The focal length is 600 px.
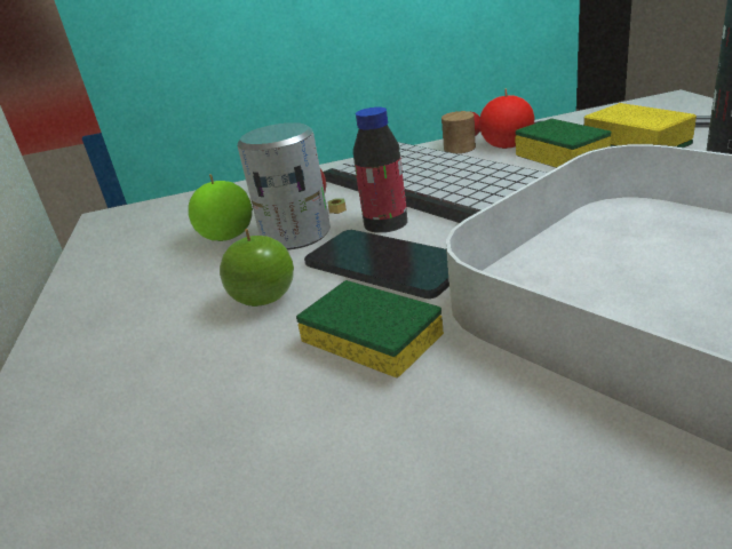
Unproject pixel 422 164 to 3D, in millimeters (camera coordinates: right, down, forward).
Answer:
(68, -132, 721)

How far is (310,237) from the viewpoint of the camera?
0.60 metres

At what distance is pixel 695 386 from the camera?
12.41 inches

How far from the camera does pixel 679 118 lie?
68.0cm

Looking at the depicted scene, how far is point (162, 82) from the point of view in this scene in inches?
40.39

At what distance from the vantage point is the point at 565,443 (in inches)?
13.25

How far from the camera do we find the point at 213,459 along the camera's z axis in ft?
1.19

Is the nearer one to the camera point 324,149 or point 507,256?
point 507,256

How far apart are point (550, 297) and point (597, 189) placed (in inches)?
10.68

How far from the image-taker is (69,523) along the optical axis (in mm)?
336

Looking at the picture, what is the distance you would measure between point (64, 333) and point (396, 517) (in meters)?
0.36

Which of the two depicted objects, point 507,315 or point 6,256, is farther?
point 6,256

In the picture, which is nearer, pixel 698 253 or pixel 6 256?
pixel 698 253

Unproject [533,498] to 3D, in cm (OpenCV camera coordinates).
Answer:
(8.6, 11.4, 30.8)

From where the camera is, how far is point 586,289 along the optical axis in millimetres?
462

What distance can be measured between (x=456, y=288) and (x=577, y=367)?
0.334 ft

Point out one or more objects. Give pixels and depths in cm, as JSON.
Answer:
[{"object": "cylinder", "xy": [459, 132], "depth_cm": 77.1}, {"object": "bottle", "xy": [379, 173], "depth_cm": 57.8}, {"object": "sponge", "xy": [644, 125], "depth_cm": 67.7}]

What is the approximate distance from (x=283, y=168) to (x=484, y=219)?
194 millimetres
